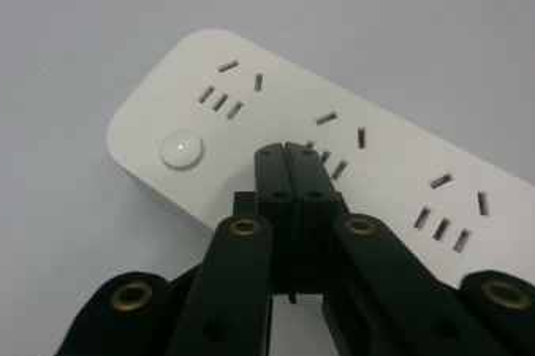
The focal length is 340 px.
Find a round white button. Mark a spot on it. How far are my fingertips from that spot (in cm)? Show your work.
Where the fingertips would meet: at (274, 175), depth: about 10.8 cm
Round white button: at (182, 149), depth: about 11.8 cm
Forward = object depth - fingertip depth = 11.8 - 10.8 = 1.0 cm
Right of the fingertips: about -3.1 cm
Down from the fingertips: about -0.9 cm
Distance = sqrt(forward^2 + right^2 + down^2) = sqrt(1.0^2 + (-3.1)^2 + (-0.9)^2) = 3.4 cm
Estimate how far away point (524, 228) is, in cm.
10.2
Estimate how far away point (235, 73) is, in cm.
12.9
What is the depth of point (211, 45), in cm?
13.4
